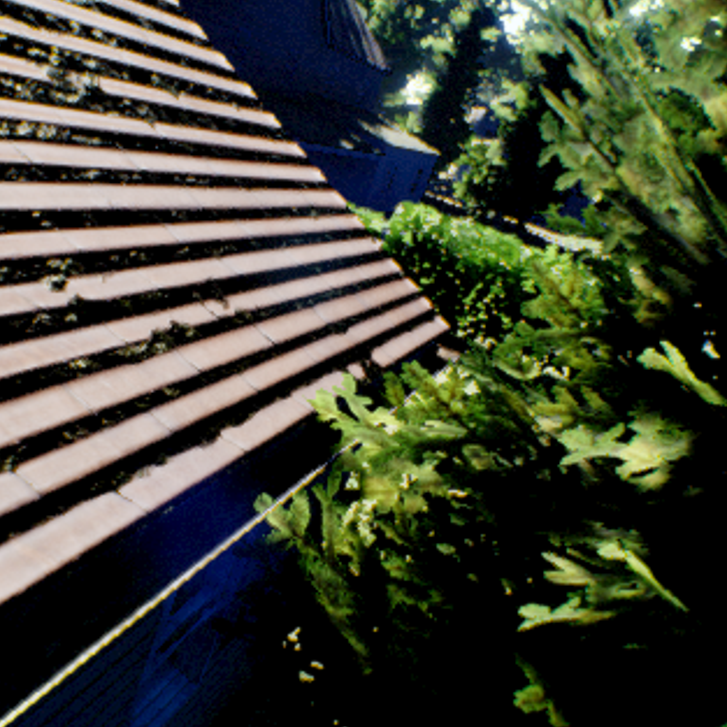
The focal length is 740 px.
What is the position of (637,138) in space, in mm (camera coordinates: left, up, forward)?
(-973, 813, 2898)

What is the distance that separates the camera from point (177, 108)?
3906 mm

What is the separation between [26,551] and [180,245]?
1.75 m

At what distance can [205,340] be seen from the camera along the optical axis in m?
3.18

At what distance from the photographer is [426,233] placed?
64.8 feet

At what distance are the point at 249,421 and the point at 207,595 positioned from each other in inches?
85.4

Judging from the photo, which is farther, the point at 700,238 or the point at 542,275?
the point at 542,275

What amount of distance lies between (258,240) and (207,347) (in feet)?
3.50

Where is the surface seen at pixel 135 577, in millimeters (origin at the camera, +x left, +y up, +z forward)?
(789, -739, 2454)

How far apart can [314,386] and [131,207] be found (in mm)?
1316

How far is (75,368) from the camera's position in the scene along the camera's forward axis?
2423 millimetres

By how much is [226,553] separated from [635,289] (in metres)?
2.83

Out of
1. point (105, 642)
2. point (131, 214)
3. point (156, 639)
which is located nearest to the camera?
point (105, 642)

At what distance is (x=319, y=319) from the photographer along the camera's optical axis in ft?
14.0

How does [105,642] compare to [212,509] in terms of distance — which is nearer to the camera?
[105,642]

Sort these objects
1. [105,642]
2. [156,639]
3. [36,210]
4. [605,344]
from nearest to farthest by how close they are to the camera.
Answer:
[105,642], [36,210], [605,344], [156,639]

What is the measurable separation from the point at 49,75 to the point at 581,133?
2.17 metres

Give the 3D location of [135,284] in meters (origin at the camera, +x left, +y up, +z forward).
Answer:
(0.93, 0.32, 2.92)

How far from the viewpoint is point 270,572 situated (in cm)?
414

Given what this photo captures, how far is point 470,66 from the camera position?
63.4 m

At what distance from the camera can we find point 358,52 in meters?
42.1

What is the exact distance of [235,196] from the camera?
404cm

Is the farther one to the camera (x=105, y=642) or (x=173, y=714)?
(x=173, y=714)
